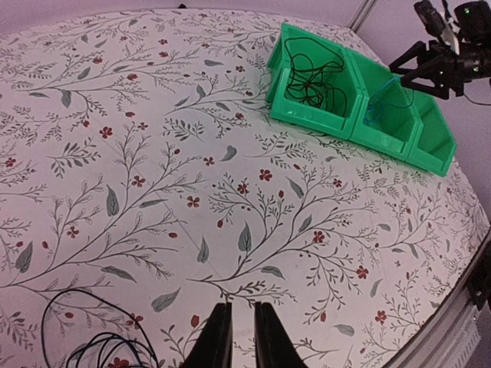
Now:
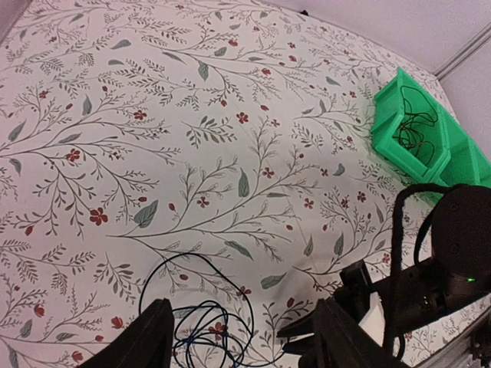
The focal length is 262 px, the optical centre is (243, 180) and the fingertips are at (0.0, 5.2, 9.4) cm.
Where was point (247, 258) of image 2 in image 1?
[129, 282]
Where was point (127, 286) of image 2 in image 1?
[23, 334]
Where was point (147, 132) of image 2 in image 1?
[17, 176]
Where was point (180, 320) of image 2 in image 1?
[76, 361]
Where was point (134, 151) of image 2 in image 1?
[8, 199]
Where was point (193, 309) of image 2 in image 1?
[85, 347]
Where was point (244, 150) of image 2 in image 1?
[109, 165]
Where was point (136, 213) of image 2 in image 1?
[16, 259]
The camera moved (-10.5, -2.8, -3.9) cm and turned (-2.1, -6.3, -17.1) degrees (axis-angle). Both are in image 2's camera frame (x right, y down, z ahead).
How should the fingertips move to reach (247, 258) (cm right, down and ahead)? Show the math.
Same point in image 1: (129, 282)
Lens distortion: too large to triangulate
Depth ≈ 26.3 cm
Right of the camera ≈ 0.4 cm
Down from the camera ≈ 8.1 cm
From the fingertips = (right, down, depth) − fingertips = (0.4, 8.1, 26.3) − (0.0, 5.2, 9.4) = (0.4, 2.9, 16.9) cm
Would the fingertips close on that exact spot? no
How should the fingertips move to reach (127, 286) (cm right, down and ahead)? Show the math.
Same point in image 1: (23, 334)
Lens distortion: too large to triangulate
Depth ≈ 21.6 cm
Right of the camera ≈ -10.8 cm
Down from the camera ≈ 10.0 cm
From the fingertips = (right, down, depth) − fingertips = (-10.8, 10.0, 21.6) − (0.0, 5.2, 9.4) = (-10.8, 4.8, 12.2) cm
Would the fingertips close on that exact spot? no
